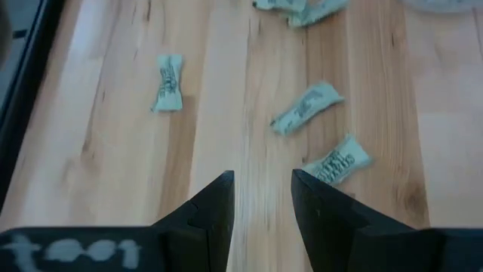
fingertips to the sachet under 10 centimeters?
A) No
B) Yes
B

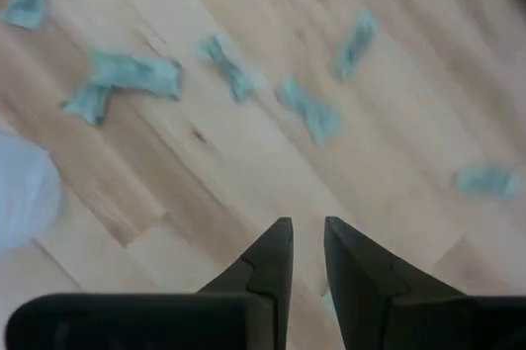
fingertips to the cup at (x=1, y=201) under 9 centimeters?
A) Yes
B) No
B

